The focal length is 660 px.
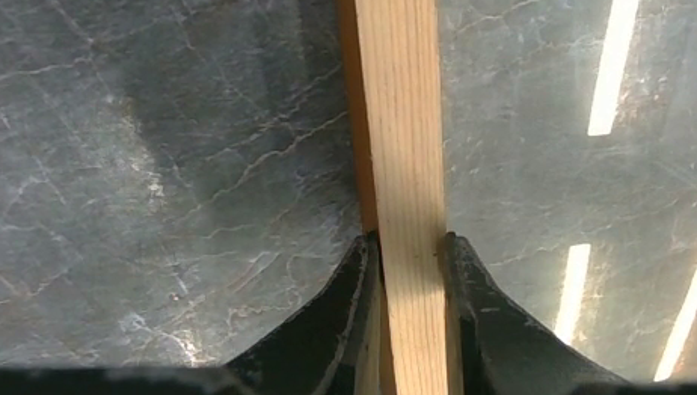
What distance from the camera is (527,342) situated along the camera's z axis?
0.086m

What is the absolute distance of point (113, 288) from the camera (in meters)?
0.155

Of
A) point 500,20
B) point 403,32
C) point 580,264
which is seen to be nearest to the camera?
point 403,32

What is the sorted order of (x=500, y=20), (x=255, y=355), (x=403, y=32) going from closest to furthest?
1. (x=255, y=355)
2. (x=403, y=32)
3. (x=500, y=20)

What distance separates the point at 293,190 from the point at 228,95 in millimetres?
27

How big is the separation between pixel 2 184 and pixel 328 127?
65 millimetres

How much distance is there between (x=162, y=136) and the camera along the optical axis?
13.8cm

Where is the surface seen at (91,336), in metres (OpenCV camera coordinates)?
(-0.059, 0.032, 0.160)

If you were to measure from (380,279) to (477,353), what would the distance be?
0.179ft

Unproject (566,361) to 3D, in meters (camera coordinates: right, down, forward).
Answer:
(0.027, 0.020, 0.079)

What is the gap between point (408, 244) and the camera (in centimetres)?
14.2

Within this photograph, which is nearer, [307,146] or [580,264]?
[307,146]

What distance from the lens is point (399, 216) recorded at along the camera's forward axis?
0.452 feet

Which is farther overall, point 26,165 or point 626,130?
point 626,130

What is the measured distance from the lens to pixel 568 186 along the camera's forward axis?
16.9cm

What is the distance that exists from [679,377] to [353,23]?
19.2 cm

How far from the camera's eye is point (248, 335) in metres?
0.171

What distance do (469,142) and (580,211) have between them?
0.144 ft

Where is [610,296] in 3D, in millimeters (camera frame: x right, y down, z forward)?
(82, 31, 197)

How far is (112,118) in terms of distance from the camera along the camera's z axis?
0.437 feet

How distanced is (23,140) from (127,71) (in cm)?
2.4

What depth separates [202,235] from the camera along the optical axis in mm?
152
